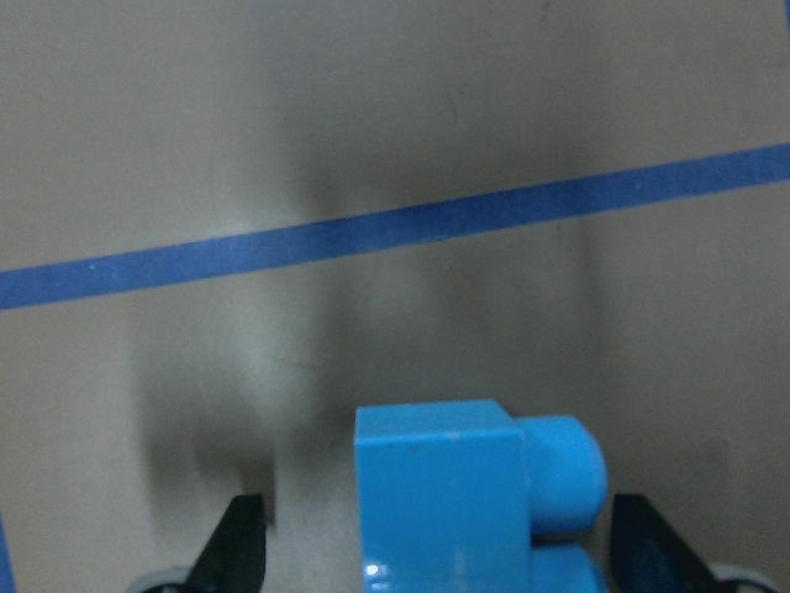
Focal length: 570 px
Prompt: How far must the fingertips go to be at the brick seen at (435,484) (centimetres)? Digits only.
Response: 4.1

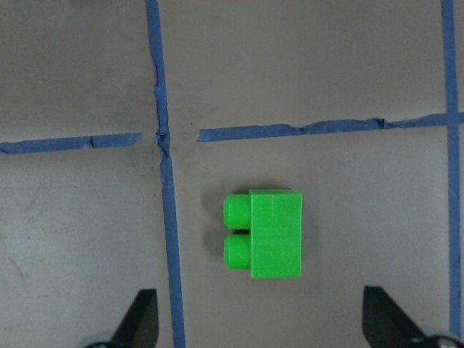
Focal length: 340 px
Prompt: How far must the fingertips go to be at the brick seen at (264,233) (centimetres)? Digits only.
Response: 8.7

